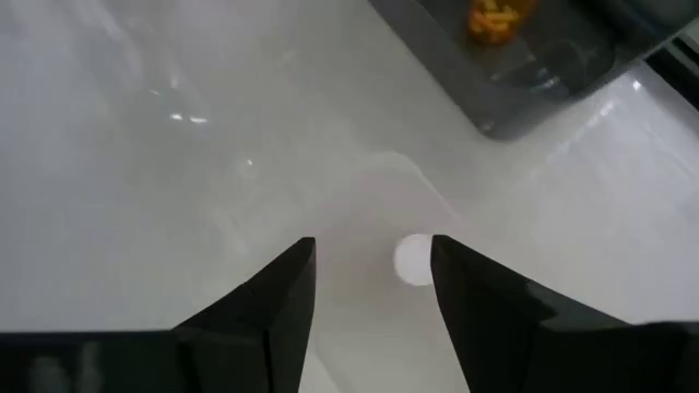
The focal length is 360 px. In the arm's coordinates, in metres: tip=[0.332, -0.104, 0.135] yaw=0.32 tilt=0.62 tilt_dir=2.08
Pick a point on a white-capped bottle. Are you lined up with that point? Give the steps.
White-capped bottle: at (414, 260)
Going straight down, the gripper lands at: (389, 271)
Offset right in the picture ~ 0.014 m
Offset up in the picture ~ 0.004 m
Picture right, in the arm's axes = (cos(yaw), sin(yaw)) = (cos(0.32), sin(0.32)) = (0.949, 0.315)
Picture up, in the arm's axes = (-sin(yaw), cos(yaw)) = (-0.315, 0.949)
Move = offset right * picture right + offset up * picture up = 0.014 * (0.949, 0.315) + 0.004 * (-0.315, 0.949) = (0.012, 0.008) m
Goal = tip + move = (0.332, -0.104) + (0.012, 0.008) = (0.344, -0.096) m
Distance to move = sqrt(0.012**2 + 0.008**2) = 0.014 m
Lined up (within 0.02 m)? 0.014 < 0.02, so yes
